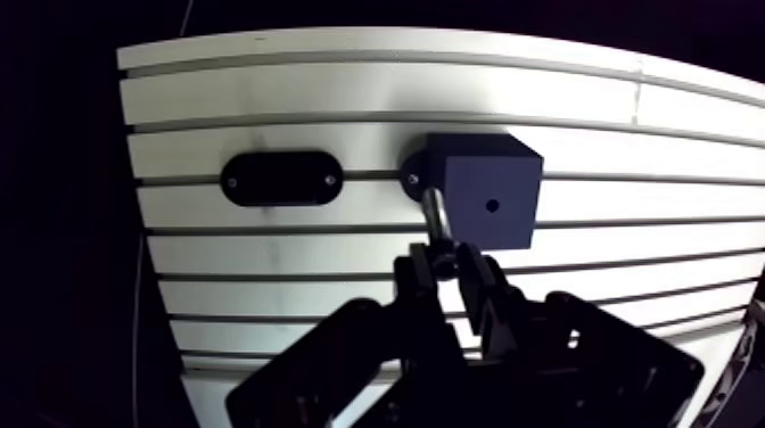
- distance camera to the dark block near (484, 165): 29.5cm
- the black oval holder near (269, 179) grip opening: 4.4cm
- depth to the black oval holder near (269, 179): 34.9cm
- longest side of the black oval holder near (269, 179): 10.3cm
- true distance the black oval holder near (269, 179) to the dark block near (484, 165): 16.9cm
